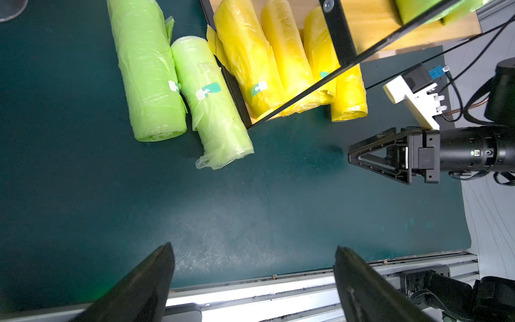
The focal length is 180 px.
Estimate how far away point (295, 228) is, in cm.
28.1
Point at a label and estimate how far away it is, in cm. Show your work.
Pixel: (212, 88)
Edge pixels: (196, 96), (219, 85)
Apparent size = √((219 − 196)² + (96 − 85)²) = 25 px
Physical size ≈ 2.8 cm
Distance from the camera = focal length × physical size / apparent size = 180 × 2.8 / 25 = 20.2 cm
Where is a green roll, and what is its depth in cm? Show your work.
Pixel: (217, 122)
Edge pixels: (199, 37), (226, 164)
Apparent size = √((226 − 199)² + (164 − 37)²) = 130 px
Physical size ≈ 13.9 cm
Distance from the camera = focal length × physical size / apparent size = 180 × 13.9 / 130 = 19.2 cm
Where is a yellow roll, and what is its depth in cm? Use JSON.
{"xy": [278, 20], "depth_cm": 24.2}
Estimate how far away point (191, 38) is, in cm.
20.3
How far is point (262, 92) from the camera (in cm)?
21.3
